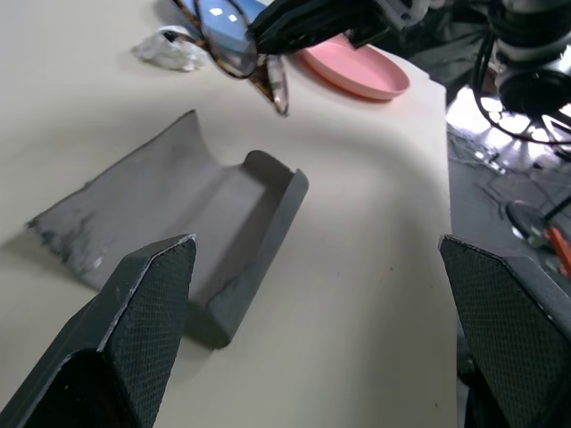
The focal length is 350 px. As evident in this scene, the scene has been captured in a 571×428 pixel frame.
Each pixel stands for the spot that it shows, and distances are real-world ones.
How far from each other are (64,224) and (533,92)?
422mm

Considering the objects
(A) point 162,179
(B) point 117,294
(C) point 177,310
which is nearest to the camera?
(B) point 117,294

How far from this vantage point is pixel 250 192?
0.951 feet

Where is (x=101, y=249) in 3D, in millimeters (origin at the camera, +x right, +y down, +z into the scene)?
(-109, 20, 207)

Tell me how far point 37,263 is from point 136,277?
0.527ft

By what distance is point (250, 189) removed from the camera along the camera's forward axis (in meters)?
0.292

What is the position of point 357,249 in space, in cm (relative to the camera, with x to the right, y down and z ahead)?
(5.9, 2.7, 28.8)

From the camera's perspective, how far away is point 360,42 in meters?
0.279

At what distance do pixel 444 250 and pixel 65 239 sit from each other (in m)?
0.197

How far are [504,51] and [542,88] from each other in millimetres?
55

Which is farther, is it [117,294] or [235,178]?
[235,178]

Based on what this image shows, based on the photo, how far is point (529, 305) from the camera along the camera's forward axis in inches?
2.56

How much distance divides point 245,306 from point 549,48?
34.5cm

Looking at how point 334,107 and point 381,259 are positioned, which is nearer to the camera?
point 381,259

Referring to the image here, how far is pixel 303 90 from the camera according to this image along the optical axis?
0.466m

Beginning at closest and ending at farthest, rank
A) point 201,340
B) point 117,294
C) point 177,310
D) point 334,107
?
point 117,294
point 177,310
point 201,340
point 334,107

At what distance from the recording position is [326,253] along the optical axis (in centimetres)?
27.2

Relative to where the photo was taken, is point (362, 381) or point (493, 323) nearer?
point (493, 323)

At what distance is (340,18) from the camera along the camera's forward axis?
0.247m

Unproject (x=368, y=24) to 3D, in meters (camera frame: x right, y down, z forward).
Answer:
(0.063, -0.143, 0.259)

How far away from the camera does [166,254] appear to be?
81 millimetres

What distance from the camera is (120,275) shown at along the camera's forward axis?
7.0cm

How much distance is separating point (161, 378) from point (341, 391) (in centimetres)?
15.2
